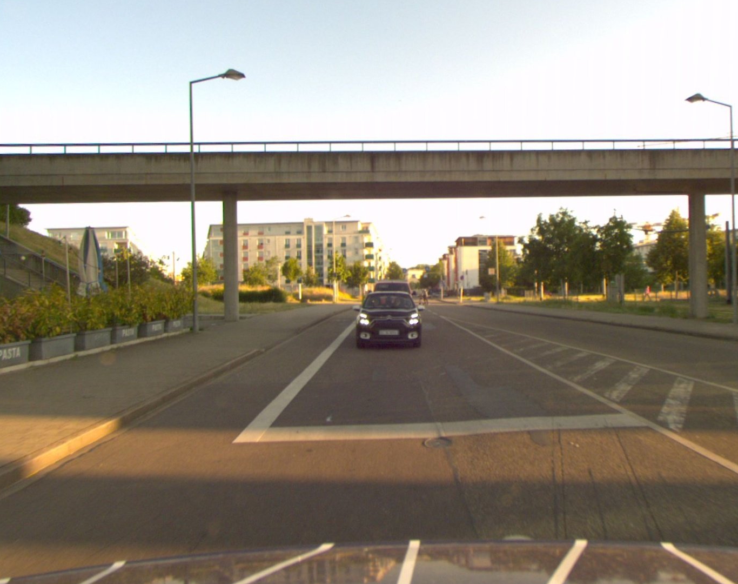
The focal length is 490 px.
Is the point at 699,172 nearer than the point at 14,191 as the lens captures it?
Yes

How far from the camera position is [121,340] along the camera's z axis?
12.9 meters

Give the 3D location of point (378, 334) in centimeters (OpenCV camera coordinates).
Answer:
(32, 104, 1188)

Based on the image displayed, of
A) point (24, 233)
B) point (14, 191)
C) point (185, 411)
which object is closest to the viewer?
point (185, 411)

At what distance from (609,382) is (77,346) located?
1092cm

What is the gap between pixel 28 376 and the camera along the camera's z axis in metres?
9.66

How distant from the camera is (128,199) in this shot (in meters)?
22.7

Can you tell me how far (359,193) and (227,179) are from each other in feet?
17.7

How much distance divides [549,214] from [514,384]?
34.8 metres

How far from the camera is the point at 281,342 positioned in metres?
15.1

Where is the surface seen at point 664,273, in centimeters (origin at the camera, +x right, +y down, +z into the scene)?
(3515, -212, 5484)

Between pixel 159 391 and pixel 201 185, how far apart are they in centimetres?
1379

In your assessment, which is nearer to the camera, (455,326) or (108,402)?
(108,402)

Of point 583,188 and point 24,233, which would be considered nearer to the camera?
point 583,188

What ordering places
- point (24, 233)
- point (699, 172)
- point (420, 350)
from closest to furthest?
point (420, 350)
point (699, 172)
point (24, 233)

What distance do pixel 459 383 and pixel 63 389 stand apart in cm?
646

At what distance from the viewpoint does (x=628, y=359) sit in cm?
1061

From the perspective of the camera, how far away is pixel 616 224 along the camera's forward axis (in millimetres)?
29959

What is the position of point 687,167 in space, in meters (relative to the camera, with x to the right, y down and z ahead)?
(13.24, -5.11, 19.15)

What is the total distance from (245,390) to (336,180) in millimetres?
13020

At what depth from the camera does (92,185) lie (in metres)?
20.4

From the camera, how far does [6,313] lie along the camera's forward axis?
958cm

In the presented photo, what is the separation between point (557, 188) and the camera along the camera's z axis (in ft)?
67.5
